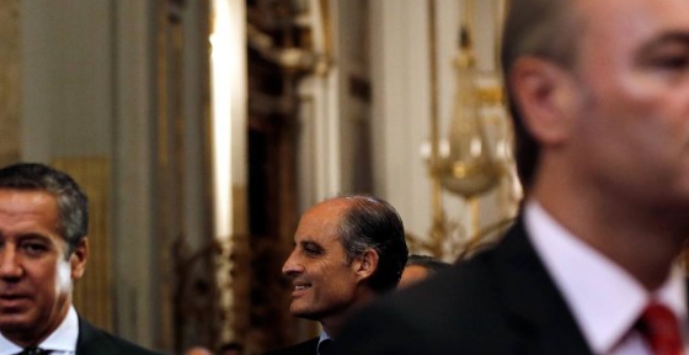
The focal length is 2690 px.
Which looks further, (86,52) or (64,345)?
(86,52)

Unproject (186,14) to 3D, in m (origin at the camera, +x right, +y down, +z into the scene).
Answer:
(-1.09, -1.13, 18.62)

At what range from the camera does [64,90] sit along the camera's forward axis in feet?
54.4

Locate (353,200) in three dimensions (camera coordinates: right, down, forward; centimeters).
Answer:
(3, 7, 794)

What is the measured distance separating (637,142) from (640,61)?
87mm

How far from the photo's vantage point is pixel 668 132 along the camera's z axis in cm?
279

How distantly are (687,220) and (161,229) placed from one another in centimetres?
1475

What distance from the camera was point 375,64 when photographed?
29404 mm

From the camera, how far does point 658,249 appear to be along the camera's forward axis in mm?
2855

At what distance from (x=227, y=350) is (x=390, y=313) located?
13.3 meters

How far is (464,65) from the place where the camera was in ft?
86.7

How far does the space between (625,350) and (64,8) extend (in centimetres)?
1392

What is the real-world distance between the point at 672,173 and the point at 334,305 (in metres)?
4.86

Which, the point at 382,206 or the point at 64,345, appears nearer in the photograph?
the point at 64,345

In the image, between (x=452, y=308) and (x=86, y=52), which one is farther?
(x=86, y=52)

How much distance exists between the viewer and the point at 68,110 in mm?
16660

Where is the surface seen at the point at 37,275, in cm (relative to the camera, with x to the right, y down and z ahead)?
(-72, 23, 630)

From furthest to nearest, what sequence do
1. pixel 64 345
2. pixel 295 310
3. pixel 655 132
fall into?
pixel 295 310
pixel 64 345
pixel 655 132

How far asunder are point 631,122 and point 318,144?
23.3 m

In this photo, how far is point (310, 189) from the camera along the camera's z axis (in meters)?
25.9

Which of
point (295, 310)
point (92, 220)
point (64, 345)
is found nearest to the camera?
point (64, 345)

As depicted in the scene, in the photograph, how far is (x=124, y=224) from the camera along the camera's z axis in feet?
55.5

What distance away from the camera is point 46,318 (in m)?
6.31
